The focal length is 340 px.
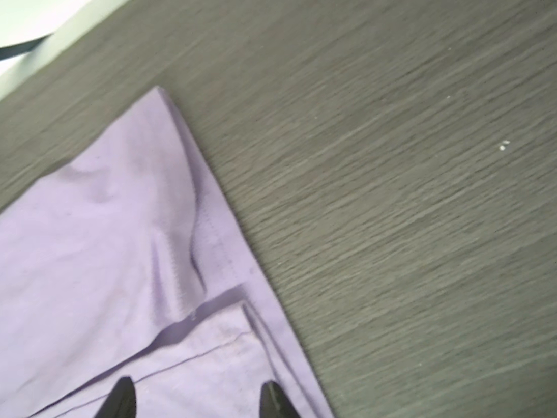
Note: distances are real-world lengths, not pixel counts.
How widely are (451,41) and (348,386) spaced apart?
167 mm

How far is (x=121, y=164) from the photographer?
7.81 inches

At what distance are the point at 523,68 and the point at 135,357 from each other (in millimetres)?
240

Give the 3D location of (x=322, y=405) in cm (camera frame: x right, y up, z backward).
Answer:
(1.9, -9.0, -18.0)

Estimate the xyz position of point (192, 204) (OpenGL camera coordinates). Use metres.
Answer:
(-0.051, 0.002, -0.193)

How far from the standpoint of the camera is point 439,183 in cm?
18.6

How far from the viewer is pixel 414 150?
7.42 inches

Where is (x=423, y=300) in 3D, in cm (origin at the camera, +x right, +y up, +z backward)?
(6.5, -4.0, -18.1)

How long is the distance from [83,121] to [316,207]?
159 mm

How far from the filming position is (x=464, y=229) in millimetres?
184

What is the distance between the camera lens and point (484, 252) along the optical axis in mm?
182

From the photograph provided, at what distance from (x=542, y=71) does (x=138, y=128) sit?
206 mm

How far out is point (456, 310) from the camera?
180 millimetres

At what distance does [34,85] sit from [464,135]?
266mm

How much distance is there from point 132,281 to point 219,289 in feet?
0.176

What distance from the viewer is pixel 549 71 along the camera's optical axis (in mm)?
188

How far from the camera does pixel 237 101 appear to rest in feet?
0.648

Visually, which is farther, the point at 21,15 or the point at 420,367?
the point at 21,15

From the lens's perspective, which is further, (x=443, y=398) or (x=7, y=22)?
(x=7, y=22)

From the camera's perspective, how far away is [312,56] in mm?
197

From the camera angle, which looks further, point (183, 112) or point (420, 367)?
point (183, 112)
